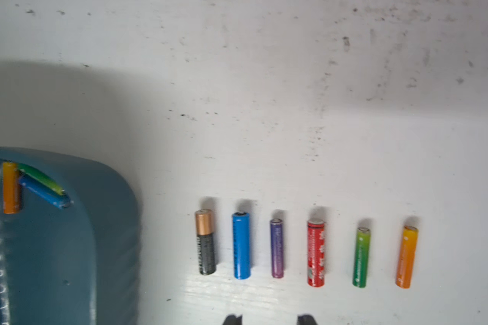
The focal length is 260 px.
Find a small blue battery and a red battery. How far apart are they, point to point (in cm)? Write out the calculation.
Small blue battery: pixel (240, 217), depth ≈ 19.3 cm
Red battery: pixel (316, 225), depth ≈ 18.7 cm
Gap across the image ≈ 5.6 cm
Depth gap = 19.3 − 18.7 = 0.6 cm
Total distance = √(gap across the image² + depth gap²) = √(5.6² + 0.6²) = 5.6 cm
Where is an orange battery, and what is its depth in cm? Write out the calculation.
Pixel: (410, 235)
Edge pixels: (402, 287), (411, 226)
Size in the image = √((411 − 402)² + (287 − 226)²) = 62 px
Actual size ≈ 4.4 cm
Depth = focal length × actual size ÷ size in the image = 260 × 4.4 ÷ 62 = 18.5 cm
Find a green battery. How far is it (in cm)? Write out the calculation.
Pixel: (364, 233)
Edge pixels: (358, 287), (364, 227)
Size in the image = √((364 − 358)² + (287 − 227)²) = 60 px
Actual size ≈ 4.4 cm
Depth = focal length × actual size ÷ size in the image = 260 × 4.4 ÷ 60 = 19.1 cm
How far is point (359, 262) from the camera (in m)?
0.191
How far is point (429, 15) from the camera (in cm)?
16.6
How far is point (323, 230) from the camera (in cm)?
18.9
